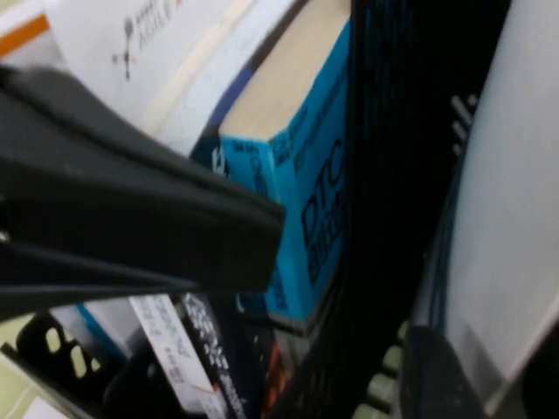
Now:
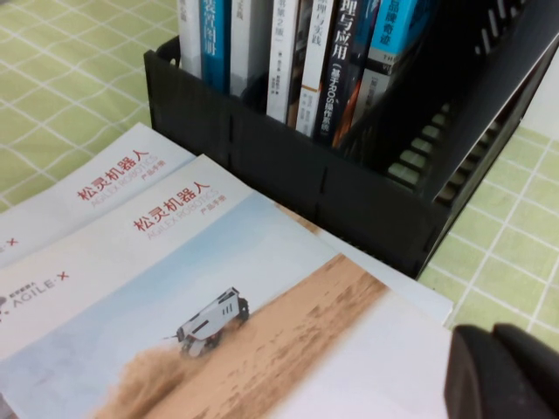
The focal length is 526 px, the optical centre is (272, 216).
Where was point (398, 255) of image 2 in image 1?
out of view
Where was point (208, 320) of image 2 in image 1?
out of view
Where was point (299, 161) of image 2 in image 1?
out of view
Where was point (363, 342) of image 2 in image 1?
out of view
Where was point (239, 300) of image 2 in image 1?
out of view
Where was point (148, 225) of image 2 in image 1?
out of view
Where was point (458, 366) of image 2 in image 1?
on the gripper
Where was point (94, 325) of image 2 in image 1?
out of view
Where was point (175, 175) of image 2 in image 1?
out of view
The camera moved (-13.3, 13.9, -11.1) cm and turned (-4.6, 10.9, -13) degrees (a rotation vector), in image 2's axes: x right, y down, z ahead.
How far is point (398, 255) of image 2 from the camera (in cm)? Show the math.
Same point in image 1: out of view, so can't triangulate
Depth ≈ 35.1 cm
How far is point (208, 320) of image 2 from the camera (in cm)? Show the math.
Same point in image 1: out of view, so can't triangulate
Depth ≈ 32.1 cm
